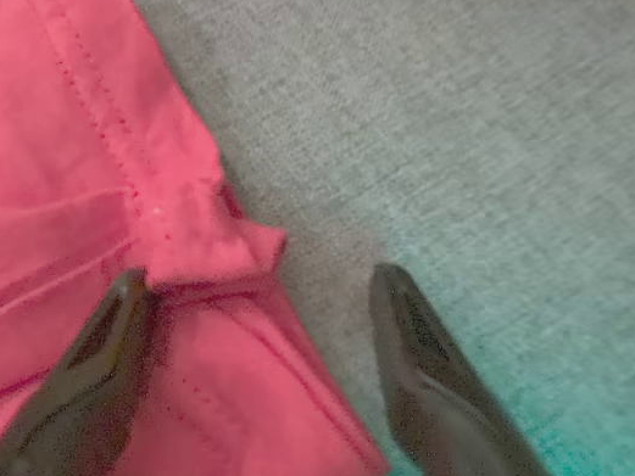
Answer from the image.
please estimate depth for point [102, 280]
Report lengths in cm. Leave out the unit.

9.7

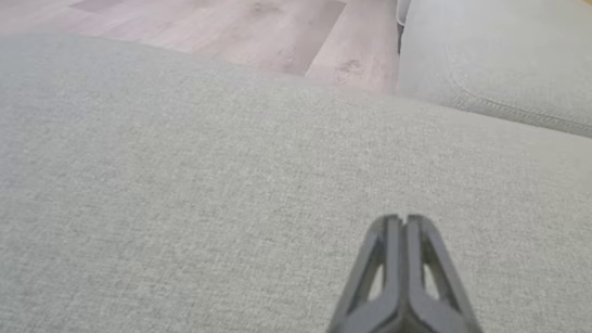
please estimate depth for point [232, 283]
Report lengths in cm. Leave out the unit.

23.4

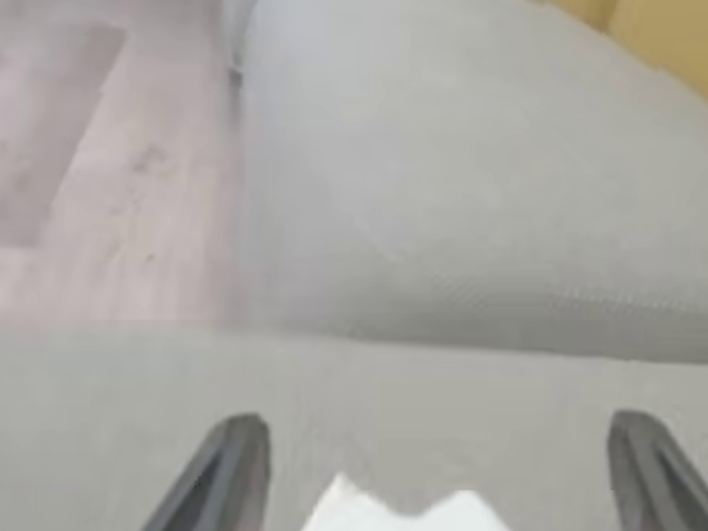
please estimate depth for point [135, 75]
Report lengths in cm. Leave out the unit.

188.8

